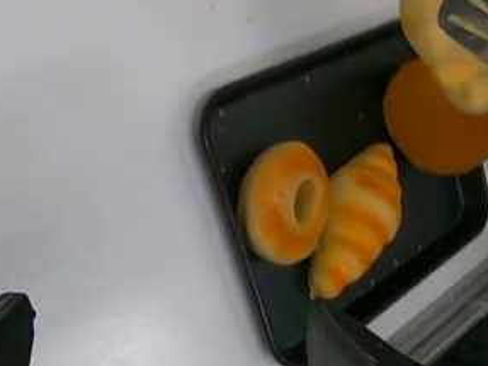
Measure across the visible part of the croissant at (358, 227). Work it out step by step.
Actual size ≈ 13.6 cm
Endpoints: (345, 287), (378, 144)
Size in pixels = √((378 − 345)² + (287 − 144)²) = 147 px
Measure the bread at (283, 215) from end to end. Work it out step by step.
Actual size ≈ 9.5 cm
Endpoints: (283, 143), (283, 264)
Size in pixels = 264 − 143 = 121 px
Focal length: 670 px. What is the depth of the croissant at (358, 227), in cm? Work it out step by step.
Depth = focal length × actual size / size in pixels = 670 × 13.6 / 147 = 62.0 cm
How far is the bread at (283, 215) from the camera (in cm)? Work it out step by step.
Depth = focal length × actual size / size in pixels = 670 × 9.5 / 121 = 52.6 cm
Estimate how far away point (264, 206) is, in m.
0.51
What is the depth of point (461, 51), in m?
0.38
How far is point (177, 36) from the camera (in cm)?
50.1
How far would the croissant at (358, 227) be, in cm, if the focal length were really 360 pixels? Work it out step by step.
Depth = focal length × actual size / size in pixels = 360 × 13.6 / 147 = 33.3 cm
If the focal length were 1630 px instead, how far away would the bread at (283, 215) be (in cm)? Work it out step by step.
Depth = focal length × actual size / size in pixels = 1630 × 9.5 / 121 = 128.0 cm
